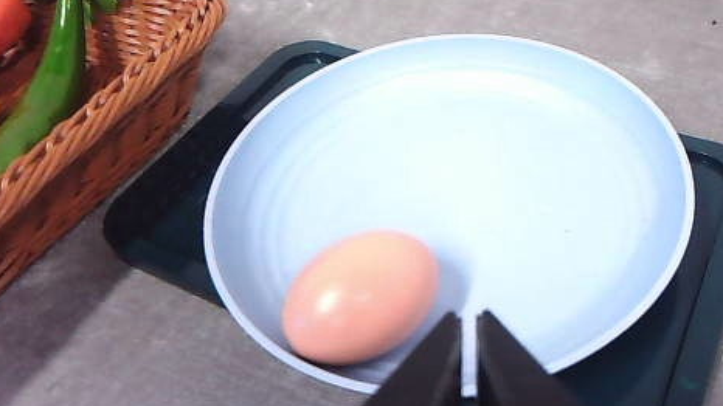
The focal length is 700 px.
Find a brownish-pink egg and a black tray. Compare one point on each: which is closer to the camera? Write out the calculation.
Brownish-pink egg: pixel (362, 298), depth ≈ 24.0 cm
Black tray: pixel (703, 304), depth ≈ 26.9 cm
Compare the depths: 24.0 < 26.9
Closer: brownish-pink egg
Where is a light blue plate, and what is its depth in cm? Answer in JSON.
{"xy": [514, 166], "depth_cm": 32.3}
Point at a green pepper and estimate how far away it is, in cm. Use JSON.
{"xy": [41, 89], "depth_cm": 34.3}
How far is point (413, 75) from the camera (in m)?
0.35
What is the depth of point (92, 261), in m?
0.31
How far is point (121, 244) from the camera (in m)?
0.31
